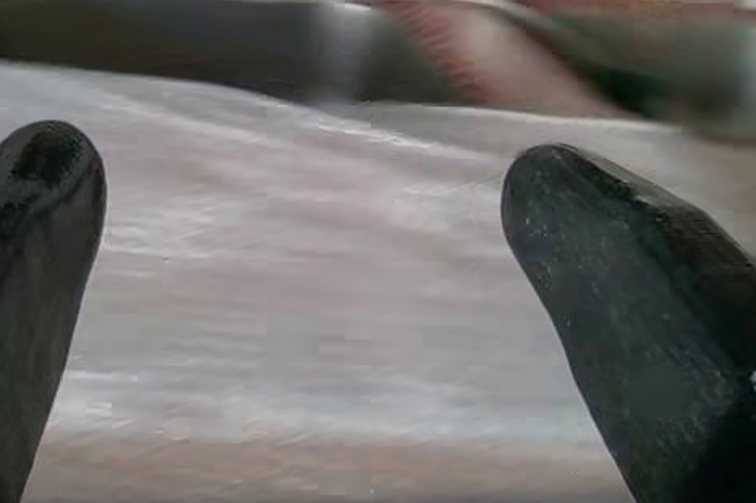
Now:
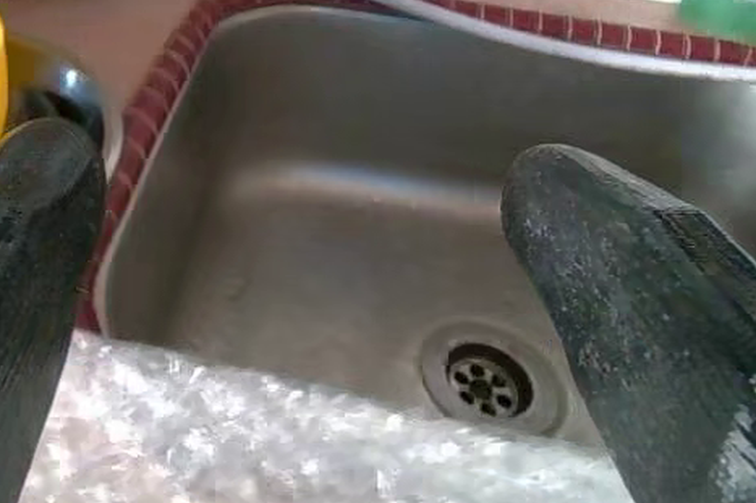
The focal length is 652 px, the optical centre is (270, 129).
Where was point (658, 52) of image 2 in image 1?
out of view
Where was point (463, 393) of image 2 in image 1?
hidden
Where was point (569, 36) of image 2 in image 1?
out of view
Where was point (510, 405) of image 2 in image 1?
hidden
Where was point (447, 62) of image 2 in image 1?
[155, 11]
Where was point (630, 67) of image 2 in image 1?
out of view
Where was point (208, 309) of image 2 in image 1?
out of view
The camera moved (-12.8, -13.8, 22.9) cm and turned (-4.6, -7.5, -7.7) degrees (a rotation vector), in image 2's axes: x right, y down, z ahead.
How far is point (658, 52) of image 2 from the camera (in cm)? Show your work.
Same point in image 1: out of view, so can't triangulate
Depth ~ 42.6 cm
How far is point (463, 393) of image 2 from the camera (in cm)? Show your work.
Same point in image 1: hidden, so can't triangulate
Depth ~ 38.8 cm
